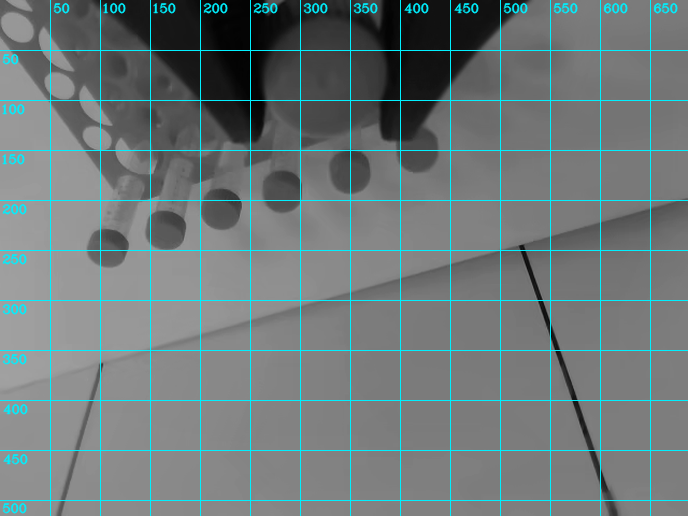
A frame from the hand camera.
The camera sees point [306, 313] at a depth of fifty-five centimetres.
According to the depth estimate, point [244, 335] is fifty-six centimetres from the camera.
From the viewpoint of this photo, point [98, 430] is fifty-five centimetres away.
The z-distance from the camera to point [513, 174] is forty-five centimetres.
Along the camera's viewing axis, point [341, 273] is fifty-two centimetres out.
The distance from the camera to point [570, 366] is forty-three centimetres.
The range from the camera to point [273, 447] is forty-seven centimetres.
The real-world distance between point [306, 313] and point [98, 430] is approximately twenty centimetres.
